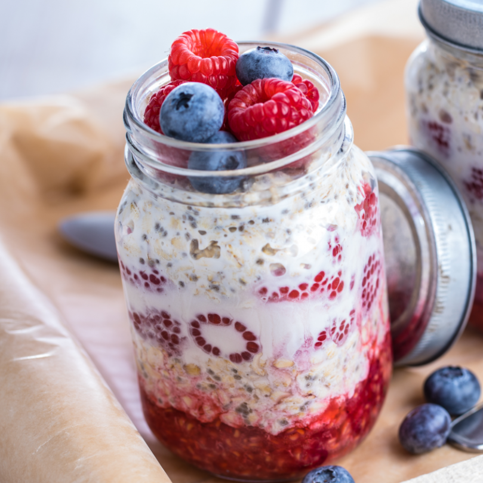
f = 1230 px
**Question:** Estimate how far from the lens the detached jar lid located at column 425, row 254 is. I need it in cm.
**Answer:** It's about 38.3 cm away.

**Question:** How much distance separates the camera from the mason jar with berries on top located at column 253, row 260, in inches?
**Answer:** 12.6 in.

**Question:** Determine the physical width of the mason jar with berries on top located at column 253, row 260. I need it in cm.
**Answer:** It measures about 7.0 cm.

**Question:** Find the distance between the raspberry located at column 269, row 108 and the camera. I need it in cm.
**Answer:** The depth is 31.2 cm.

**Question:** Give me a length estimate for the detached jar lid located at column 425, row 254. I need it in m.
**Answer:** I'd guess 0.067 m.

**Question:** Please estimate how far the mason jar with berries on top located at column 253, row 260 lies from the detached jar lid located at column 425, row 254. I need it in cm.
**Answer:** roughly 7.6 cm

